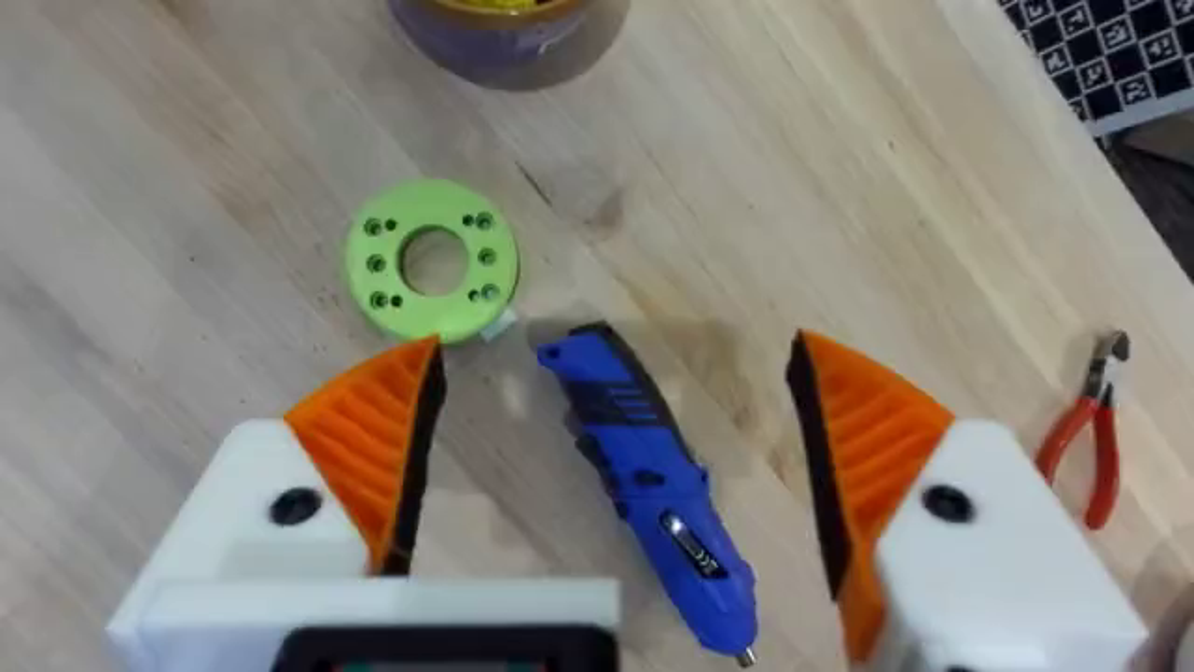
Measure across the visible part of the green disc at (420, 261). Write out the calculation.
Physical size: about 8.8 cm
Opposite edges: (346, 261), (517, 261)
Size in pixels = 517 - 346 = 171 px
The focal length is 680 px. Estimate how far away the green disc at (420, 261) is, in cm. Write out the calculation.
Distance = focal length * physical size / size in pixels = 680 * 8.8 / 171 = 35.0 cm
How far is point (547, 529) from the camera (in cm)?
39.3
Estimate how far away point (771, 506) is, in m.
0.42
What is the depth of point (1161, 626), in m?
0.47
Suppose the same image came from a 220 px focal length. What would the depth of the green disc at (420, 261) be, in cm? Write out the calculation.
Distance = focal length * physical size / size in pixels = 220 * 8.8 / 171 = 11.3 cm
